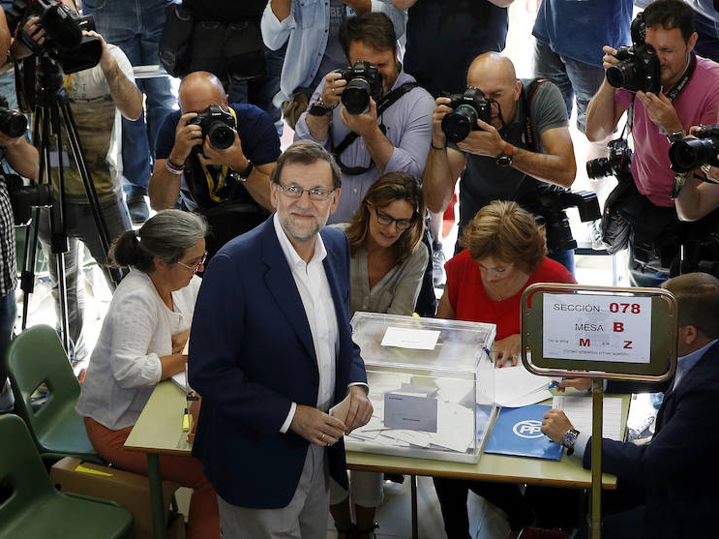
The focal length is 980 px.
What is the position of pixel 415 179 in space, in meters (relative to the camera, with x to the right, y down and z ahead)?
(0.21, -0.33, 3.64)

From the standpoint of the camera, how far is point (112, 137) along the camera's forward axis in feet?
15.4

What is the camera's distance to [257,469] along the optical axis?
104 inches

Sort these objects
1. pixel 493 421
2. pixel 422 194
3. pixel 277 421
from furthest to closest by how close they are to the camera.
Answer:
pixel 422 194 → pixel 493 421 → pixel 277 421

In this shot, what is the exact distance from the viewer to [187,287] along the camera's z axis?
364cm

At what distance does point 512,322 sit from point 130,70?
7.09 feet

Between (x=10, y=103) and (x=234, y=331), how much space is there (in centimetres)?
317

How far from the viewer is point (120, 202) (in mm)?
4738

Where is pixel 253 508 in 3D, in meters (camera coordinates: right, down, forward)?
(-0.29, 0.66, 2.69)

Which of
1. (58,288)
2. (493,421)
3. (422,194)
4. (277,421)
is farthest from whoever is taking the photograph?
(58,288)

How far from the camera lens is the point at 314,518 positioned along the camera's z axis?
113 inches

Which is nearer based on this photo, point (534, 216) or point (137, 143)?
point (534, 216)

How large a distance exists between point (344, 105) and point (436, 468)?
62.2 inches

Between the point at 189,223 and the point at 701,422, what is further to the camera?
the point at 189,223

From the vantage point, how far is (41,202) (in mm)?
3947

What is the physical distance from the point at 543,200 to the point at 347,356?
1558mm

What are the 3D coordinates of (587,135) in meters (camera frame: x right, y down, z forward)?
(0.99, -0.58, 4.25)

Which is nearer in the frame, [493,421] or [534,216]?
[493,421]

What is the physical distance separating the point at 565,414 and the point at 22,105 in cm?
276

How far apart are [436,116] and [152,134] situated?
1.91m

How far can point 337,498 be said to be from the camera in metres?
3.19

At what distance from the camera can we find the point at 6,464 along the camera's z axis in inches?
118

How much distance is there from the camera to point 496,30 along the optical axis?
4.28m
